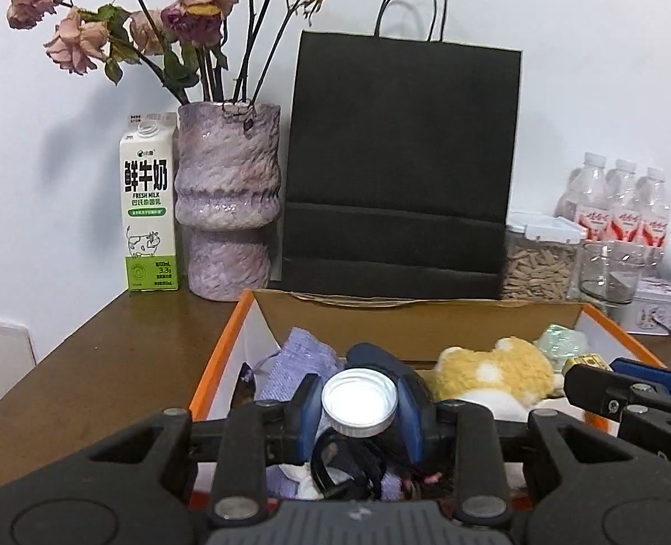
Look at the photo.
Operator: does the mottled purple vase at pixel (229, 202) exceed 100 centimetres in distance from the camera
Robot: no
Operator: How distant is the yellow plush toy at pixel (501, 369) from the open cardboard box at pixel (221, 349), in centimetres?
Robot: 19.6
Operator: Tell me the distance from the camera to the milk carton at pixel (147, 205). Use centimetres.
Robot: 50.4
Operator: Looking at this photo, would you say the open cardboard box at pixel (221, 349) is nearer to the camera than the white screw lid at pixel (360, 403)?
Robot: no
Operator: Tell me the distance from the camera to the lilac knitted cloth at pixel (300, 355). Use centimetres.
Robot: 29.7
